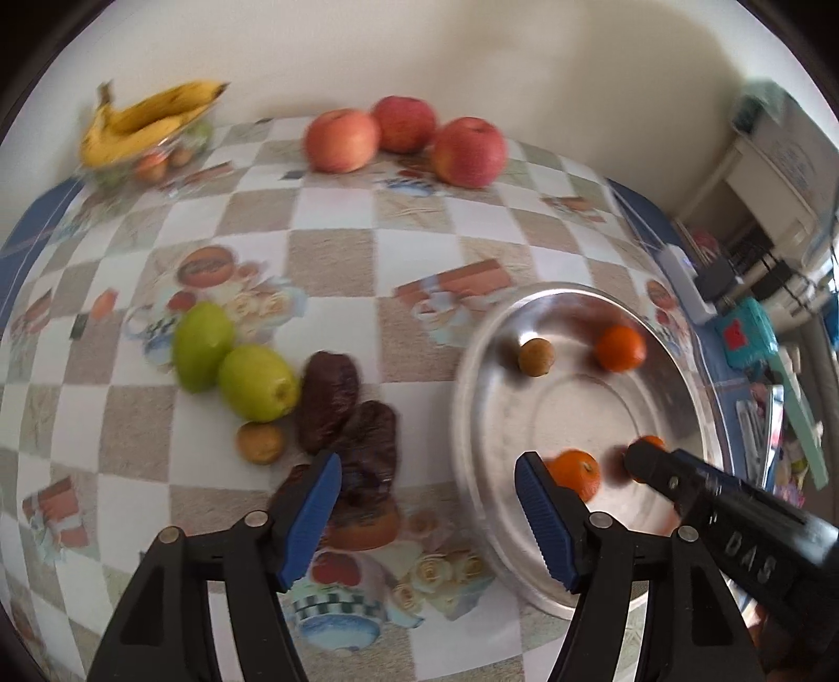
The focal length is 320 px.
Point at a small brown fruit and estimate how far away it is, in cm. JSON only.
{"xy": [537, 353], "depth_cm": 20.0}
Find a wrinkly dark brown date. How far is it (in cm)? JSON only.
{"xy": [330, 377], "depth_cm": 15.6}
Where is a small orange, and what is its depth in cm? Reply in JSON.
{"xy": [575, 470], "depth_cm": 16.5}
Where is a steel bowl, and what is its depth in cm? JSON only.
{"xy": [505, 413], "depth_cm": 19.9}
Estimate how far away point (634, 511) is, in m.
0.190
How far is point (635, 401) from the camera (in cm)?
22.9
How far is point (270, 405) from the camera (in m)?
0.140
